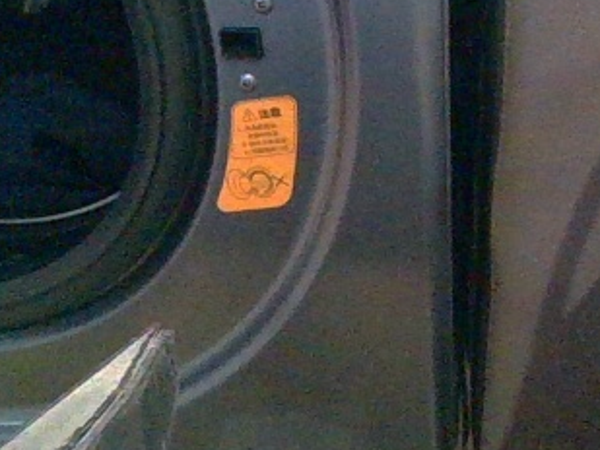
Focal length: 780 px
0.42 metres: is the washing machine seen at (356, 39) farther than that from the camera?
No
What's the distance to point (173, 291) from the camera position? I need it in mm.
421 millimetres.
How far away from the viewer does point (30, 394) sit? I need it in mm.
Somewhere near 490 millimetres.
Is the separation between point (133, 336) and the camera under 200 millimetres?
No
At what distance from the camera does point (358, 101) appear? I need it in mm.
Maybe 334 millimetres.
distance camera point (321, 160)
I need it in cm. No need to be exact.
Depth: 36 centimetres.
